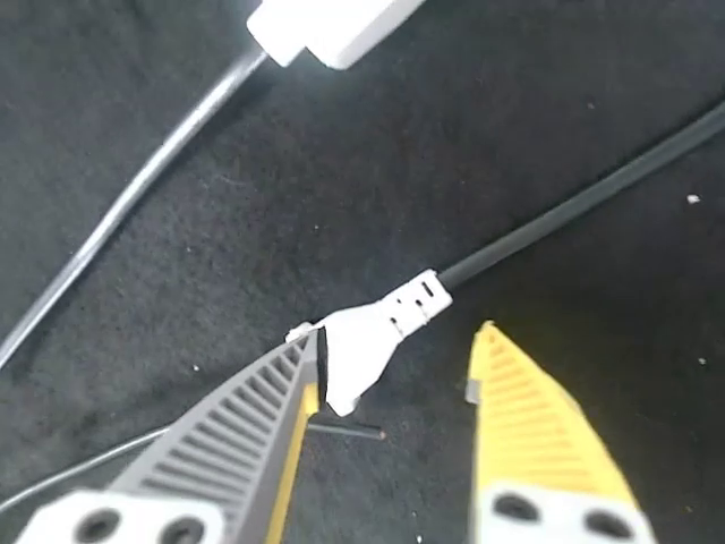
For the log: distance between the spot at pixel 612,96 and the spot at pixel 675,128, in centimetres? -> 1.6 centimetres.
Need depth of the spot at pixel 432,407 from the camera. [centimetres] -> 13.4 centimetres.
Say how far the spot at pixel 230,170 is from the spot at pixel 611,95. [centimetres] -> 9.2 centimetres.
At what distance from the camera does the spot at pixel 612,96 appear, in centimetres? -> 11.6 centimetres.
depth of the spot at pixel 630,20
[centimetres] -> 11.3 centimetres.
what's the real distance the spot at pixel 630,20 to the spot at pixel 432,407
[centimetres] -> 10.1 centimetres.
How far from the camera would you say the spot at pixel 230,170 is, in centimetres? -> 13.3 centimetres.
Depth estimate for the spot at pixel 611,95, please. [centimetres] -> 11.6 centimetres.
